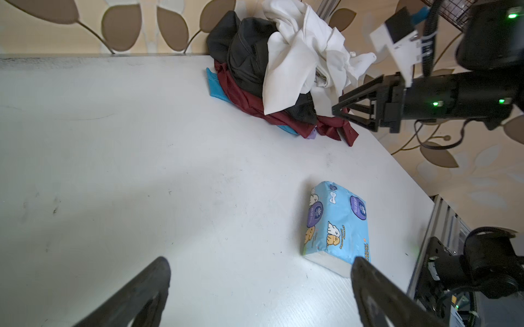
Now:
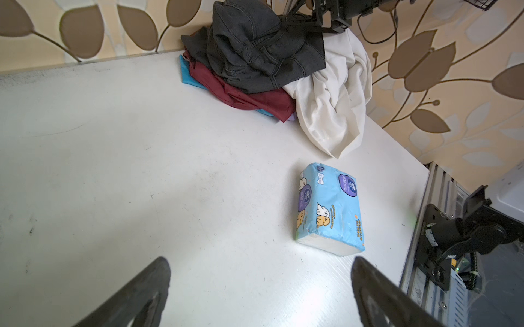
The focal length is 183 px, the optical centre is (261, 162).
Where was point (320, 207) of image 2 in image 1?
[331, 226]
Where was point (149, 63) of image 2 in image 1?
[177, 63]
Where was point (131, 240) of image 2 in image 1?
[147, 233]
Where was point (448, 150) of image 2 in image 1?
[454, 186]
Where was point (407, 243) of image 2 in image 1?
[409, 273]
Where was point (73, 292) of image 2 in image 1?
[88, 277]
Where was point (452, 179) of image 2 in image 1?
[456, 215]
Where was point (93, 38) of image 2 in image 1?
[130, 34]
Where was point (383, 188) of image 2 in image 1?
[389, 214]
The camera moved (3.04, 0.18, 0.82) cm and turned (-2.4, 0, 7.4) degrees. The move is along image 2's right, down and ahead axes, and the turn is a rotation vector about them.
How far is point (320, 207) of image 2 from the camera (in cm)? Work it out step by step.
In image 1: (331, 226)
Lens distortion: small
Without the rotation = (331, 226) rotated by (2.4, 0, -7.4) degrees = (337, 208)
Shift in x = 337 − 320 = 17 px
Pixels from centre = 337 − 261 = 76 px
Depth = (focal length × move right − pixels from centre × move ahead) / shift = (183 × 3.04 − 76 × 0.82) / 17 = (556.32 − 62.32) / 17 = 494 / 17 = 29.1 cm
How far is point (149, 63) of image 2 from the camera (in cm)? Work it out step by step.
In image 1: (177, 63)
Lens distortion: small, but non-square pixels can throw off triangulation
Depth ≈ 43.6 cm
